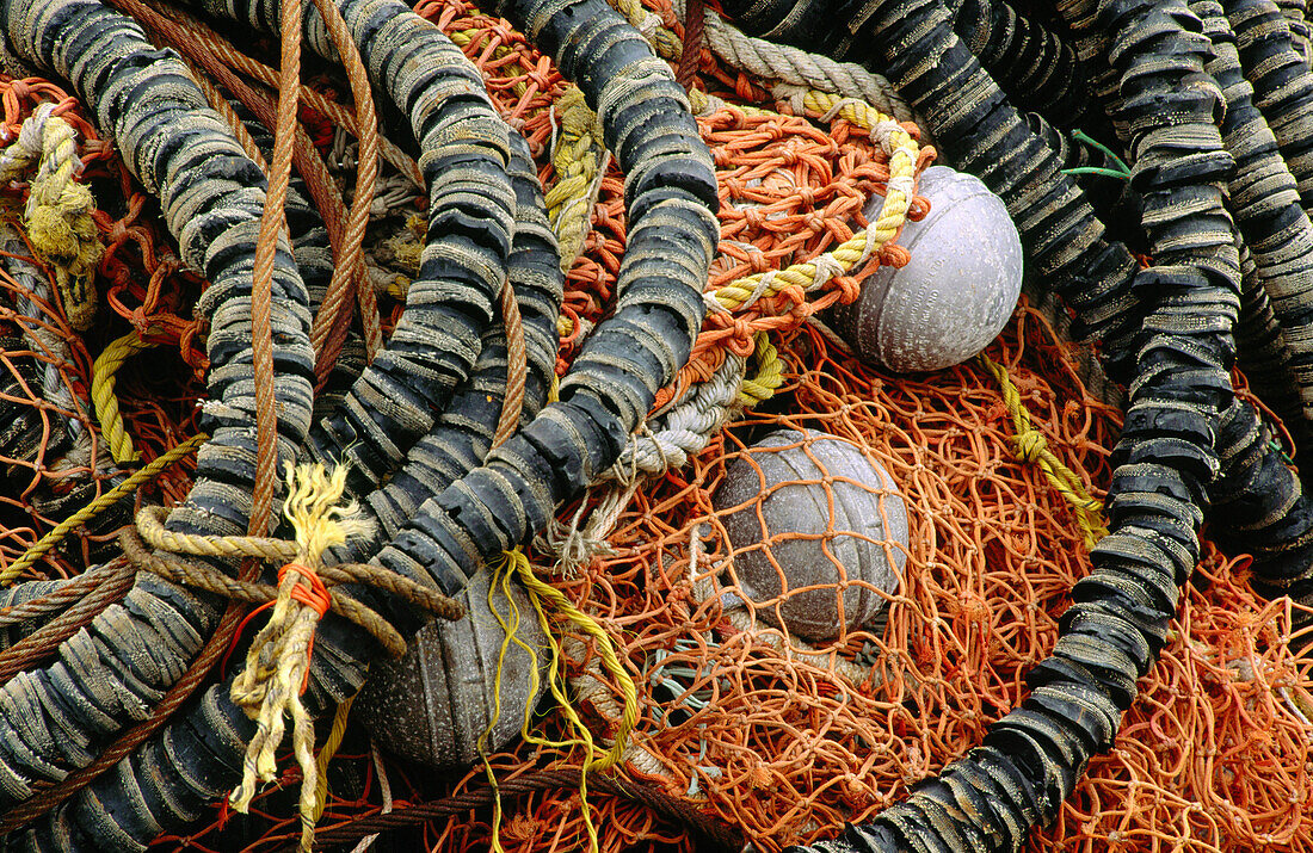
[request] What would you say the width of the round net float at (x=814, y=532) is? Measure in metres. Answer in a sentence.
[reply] From the image, the width of the round net float at (x=814, y=532) is estimated at 0.19 meters.
